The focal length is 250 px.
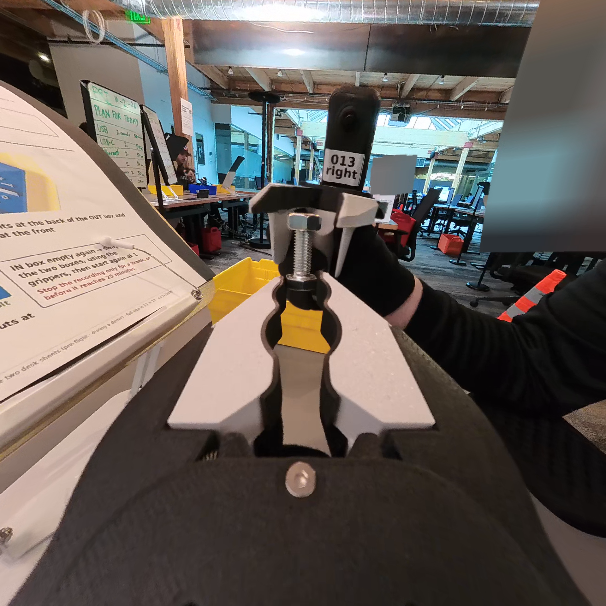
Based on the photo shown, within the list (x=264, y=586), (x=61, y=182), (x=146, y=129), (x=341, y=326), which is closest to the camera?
(x=264, y=586)

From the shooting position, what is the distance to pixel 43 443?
0.288 m

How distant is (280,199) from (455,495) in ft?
0.529

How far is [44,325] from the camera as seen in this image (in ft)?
0.540

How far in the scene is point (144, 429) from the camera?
6.2cm

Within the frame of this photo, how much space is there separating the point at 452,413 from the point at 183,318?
245 millimetres

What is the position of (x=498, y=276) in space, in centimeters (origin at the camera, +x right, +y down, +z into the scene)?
(183.9, -24.8, 239.1)

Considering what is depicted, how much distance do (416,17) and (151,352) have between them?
13.720 feet

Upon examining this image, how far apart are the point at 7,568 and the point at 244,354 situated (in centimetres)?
30.4

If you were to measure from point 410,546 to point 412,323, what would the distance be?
11.79 inches

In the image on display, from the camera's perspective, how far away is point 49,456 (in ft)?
0.895

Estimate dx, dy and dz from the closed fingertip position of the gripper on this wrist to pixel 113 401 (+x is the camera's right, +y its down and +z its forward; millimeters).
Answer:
(-254, 148, 190)

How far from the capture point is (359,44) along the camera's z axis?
328.0 cm

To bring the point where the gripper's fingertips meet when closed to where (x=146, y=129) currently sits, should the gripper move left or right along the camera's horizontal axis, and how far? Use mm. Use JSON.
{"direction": "left", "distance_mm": 697}

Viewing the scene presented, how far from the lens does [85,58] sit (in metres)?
4.852

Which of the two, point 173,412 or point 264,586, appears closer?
point 264,586

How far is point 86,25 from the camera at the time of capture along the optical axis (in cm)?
363.1

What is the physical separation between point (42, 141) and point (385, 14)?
403.2cm

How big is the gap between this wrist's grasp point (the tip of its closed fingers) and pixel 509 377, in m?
0.326

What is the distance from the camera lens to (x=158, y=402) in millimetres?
68

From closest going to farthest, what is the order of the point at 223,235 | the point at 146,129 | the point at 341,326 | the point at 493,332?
the point at 341,326, the point at 493,332, the point at 146,129, the point at 223,235

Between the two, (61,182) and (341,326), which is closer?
(341,326)

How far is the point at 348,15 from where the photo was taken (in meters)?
2.792

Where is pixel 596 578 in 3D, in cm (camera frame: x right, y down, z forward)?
(25.7, 24.1, 22.3)

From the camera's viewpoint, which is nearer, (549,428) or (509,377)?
(509,377)

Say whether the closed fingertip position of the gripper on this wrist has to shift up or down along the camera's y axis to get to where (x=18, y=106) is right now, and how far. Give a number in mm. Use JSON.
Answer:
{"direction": "up", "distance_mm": 172}

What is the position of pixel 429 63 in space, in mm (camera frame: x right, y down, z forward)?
(1616, -3061, 3251)
